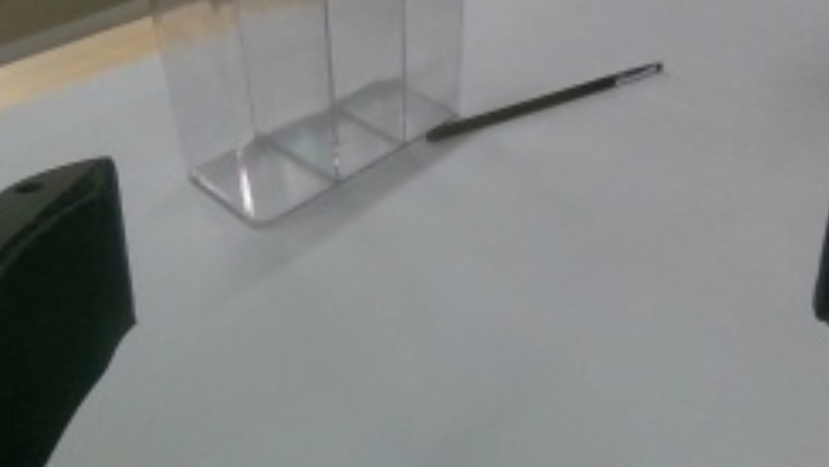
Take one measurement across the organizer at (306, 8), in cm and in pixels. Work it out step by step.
Physical size ≈ 13.2 cm
Opposite edges: (172, 97), (463, 19)
Size in the image = √((463 - 172)² + (97 - 19)²) = 301 px
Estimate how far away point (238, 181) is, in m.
0.29
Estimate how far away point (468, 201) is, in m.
0.31
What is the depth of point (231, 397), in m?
0.23
